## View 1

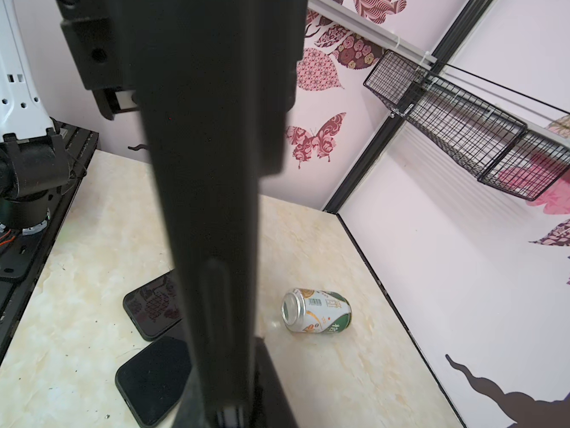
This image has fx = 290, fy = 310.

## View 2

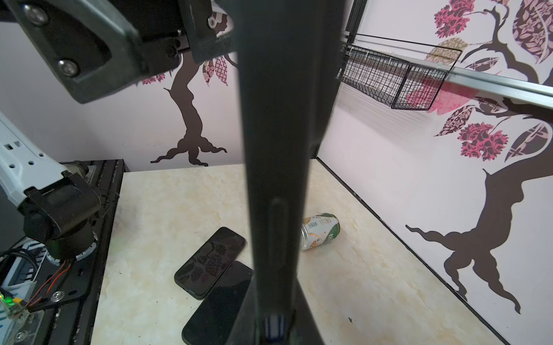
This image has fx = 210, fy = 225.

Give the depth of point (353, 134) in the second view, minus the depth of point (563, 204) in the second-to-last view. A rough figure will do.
21 cm
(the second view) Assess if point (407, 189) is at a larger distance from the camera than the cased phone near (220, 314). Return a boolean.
True
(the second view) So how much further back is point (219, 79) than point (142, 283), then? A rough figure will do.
27 cm
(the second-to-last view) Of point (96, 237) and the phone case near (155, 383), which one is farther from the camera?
Point (96, 237)
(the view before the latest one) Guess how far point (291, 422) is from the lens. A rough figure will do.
7 cm
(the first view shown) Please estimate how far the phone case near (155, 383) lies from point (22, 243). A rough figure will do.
26 cm
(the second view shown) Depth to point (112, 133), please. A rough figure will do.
60 cm
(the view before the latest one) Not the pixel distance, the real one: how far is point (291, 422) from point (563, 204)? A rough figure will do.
69 cm
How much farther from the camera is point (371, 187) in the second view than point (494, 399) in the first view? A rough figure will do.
13 cm
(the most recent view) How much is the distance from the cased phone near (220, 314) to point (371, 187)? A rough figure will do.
60 cm
